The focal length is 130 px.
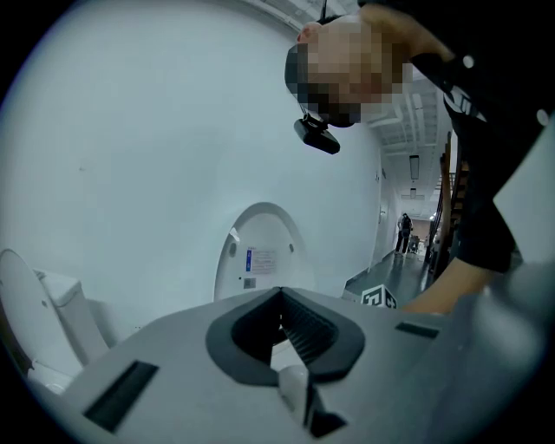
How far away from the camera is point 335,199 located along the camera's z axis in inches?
33.40

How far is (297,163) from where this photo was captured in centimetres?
61.3

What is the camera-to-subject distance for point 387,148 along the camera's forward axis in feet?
5.978

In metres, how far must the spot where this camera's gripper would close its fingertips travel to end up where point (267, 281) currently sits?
0.400

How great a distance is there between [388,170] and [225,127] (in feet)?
10.124

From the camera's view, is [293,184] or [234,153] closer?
[234,153]

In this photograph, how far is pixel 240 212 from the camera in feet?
1.365

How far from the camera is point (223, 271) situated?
1.251ft

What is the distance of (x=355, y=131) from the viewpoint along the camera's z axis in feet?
3.473

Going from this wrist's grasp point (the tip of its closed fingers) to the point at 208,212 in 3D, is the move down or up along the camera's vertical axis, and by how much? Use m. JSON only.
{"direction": "up", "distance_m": 0.085}

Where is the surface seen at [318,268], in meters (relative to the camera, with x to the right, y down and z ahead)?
(0.280, 0.301, 0.805)

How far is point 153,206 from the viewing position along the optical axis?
0.989 ft

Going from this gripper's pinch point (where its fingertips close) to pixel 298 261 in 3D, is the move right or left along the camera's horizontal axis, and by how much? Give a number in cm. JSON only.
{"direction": "right", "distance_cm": 9.0}

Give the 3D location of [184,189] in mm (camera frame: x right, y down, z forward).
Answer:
(-282, -102, 349)

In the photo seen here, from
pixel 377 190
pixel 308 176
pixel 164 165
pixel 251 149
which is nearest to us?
pixel 164 165

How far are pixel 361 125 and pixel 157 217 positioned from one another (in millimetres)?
1960

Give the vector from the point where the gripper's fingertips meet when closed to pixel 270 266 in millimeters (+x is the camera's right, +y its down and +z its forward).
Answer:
(-29, 115, 373)

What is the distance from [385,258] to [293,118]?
338.8 centimetres

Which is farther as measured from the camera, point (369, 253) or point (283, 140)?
point (369, 253)

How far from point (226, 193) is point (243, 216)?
9.8cm

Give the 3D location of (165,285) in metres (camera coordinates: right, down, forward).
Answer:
(-0.348, 0.200, 0.315)

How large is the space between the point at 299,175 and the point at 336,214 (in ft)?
1.414

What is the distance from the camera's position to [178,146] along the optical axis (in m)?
0.319

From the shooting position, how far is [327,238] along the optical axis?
0.827 m

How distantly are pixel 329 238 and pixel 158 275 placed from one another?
0.900 meters

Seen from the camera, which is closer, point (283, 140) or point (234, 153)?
point (234, 153)

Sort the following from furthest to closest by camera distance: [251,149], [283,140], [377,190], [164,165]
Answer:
[377,190] > [283,140] > [251,149] > [164,165]
